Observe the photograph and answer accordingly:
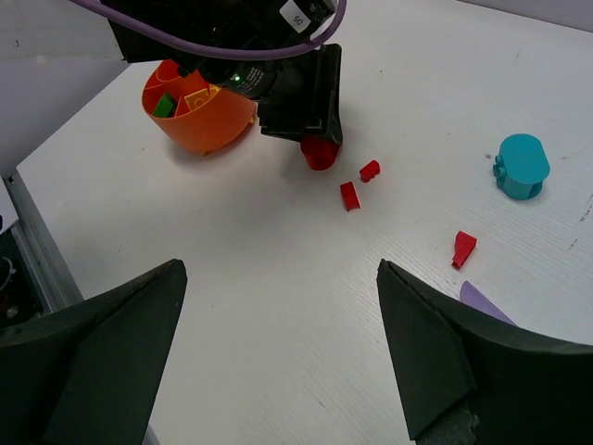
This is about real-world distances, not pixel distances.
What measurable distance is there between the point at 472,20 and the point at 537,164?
11.07 inches

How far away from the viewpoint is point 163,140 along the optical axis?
61.6 cm

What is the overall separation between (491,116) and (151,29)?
0.385m

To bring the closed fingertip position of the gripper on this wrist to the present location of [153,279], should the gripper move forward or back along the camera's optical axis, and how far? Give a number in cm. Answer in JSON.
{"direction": "back", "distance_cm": 3.2}

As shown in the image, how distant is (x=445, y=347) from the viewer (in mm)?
84

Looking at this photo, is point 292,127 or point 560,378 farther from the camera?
point 292,127

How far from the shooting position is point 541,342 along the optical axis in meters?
0.070

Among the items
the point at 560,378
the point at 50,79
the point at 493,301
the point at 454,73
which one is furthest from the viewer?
the point at 50,79

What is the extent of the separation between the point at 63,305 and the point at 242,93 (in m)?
0.419

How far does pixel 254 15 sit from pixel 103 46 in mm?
115

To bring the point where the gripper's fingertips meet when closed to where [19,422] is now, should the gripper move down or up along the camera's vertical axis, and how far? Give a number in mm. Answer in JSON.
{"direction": "down", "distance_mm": 18}

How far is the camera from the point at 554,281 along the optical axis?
336mm

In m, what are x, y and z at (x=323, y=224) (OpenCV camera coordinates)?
(0.033, -0.004, 0.442)

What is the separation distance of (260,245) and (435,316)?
377 millimetres

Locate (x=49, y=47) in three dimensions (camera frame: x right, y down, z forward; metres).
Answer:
(-0.183, -0.133, 0.265)

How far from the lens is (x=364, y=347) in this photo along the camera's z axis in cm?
36.4

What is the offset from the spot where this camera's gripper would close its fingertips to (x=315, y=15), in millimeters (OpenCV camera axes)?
(21, -180, 127)

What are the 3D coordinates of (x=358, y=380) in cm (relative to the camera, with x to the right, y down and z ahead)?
(6.0, 14.9, 35.2)

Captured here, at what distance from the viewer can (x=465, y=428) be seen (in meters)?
0.075

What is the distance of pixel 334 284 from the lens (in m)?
0.404

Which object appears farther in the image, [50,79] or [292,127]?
[50,79]

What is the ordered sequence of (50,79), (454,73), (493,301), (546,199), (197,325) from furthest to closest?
(50,79) > (454,73) > (197,325) > (546,199) > (493,301)

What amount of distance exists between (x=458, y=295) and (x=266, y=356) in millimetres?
209

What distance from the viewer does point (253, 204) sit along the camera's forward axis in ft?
1.612

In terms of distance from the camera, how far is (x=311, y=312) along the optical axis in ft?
1.304

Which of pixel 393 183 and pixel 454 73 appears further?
pixel 454 73

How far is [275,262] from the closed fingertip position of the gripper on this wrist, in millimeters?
292
